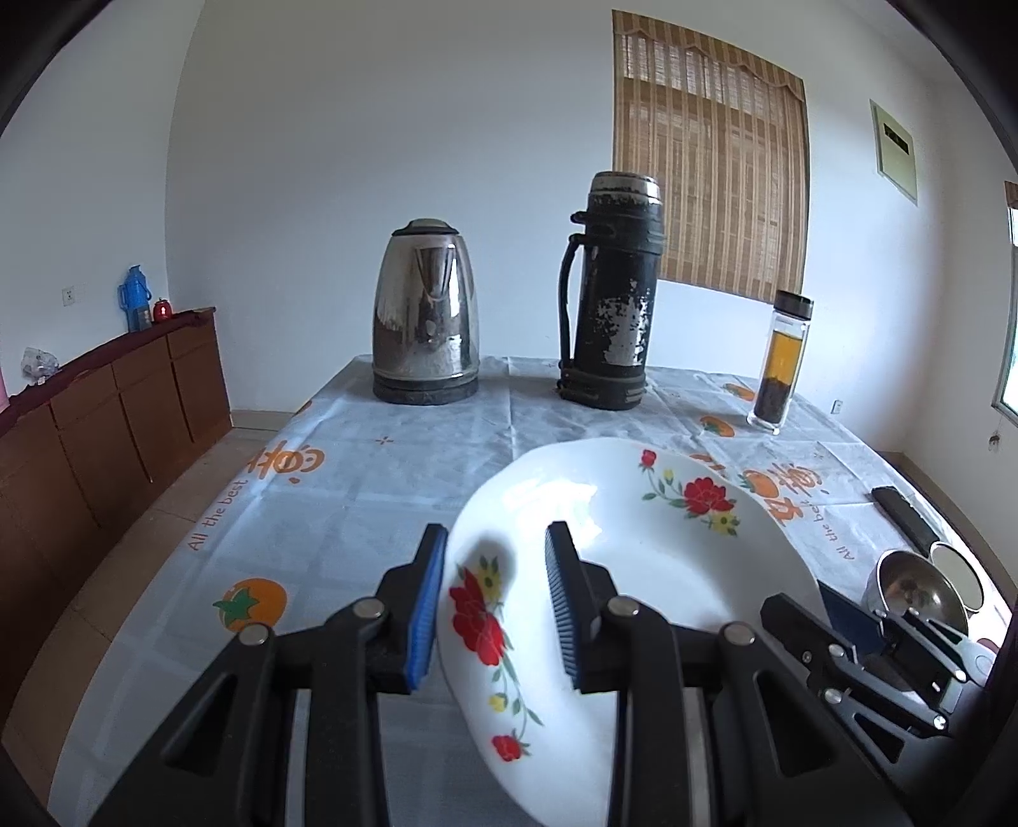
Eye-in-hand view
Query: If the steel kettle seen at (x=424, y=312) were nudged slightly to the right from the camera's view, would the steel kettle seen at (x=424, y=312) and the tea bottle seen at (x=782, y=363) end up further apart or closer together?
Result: Closer together
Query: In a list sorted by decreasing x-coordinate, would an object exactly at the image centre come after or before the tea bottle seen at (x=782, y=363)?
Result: After
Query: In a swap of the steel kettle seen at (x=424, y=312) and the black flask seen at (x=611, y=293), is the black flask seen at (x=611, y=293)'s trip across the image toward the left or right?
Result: Left
